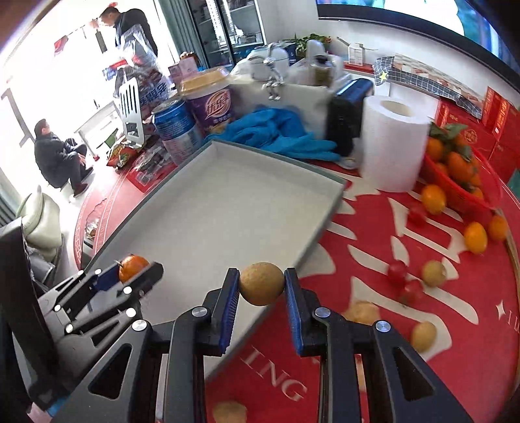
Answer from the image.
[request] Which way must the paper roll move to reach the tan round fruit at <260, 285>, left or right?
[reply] Left.
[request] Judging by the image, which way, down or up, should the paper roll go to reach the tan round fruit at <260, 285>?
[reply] Down.
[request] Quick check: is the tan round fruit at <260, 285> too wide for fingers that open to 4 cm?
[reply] No.
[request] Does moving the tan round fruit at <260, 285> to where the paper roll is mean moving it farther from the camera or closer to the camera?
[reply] Farther.
